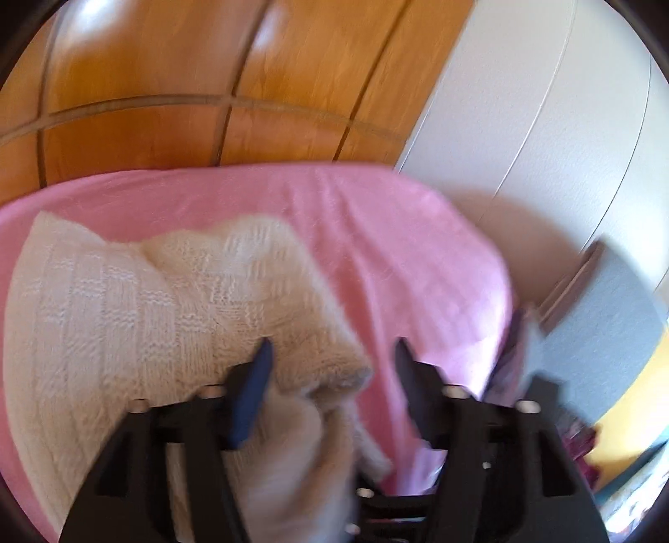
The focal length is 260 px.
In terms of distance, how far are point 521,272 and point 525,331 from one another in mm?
305

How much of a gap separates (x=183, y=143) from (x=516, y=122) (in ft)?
3.152

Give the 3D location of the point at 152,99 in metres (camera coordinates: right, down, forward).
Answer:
(-0.314, -0.307, 0.276)

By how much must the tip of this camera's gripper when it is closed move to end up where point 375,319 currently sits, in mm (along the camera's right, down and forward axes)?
(40, 6, 123)

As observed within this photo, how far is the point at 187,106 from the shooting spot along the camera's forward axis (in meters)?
0.338

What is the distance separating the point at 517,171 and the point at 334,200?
2.250 ft

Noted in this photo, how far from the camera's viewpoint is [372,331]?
9.41 inches

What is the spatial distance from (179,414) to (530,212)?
0.975m

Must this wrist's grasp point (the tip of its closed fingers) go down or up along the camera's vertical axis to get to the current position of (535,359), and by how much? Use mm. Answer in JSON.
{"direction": "down", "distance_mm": 172}

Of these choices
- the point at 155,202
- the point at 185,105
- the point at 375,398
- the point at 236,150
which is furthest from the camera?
the point at 236,150

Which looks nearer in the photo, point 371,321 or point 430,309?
point 371,321

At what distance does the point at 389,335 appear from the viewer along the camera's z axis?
245 mm

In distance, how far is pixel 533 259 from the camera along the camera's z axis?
70.3cm

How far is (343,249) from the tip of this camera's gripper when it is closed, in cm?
21.8

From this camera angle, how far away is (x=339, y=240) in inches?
13.91

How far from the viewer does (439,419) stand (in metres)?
0.068

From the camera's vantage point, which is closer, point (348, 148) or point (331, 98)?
point (331, 98)

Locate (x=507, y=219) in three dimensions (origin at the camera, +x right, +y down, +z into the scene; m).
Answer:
(0.602, -0.207, 0.743)

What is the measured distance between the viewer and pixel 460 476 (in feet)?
0.136

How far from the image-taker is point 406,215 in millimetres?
522

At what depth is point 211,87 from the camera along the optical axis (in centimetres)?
34.0

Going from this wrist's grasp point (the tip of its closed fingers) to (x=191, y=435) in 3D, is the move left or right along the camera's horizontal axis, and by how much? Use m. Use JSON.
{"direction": "left", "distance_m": 0.039}

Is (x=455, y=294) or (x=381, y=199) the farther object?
(x=381, y=199)

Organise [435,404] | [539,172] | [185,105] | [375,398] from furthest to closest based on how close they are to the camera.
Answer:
[539,172] → [185,105] → [375,398] → [435,404]

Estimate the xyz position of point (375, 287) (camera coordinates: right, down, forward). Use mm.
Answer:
(46, 11, 296)

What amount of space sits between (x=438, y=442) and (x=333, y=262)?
0.259 meters

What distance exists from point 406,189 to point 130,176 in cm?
66.9
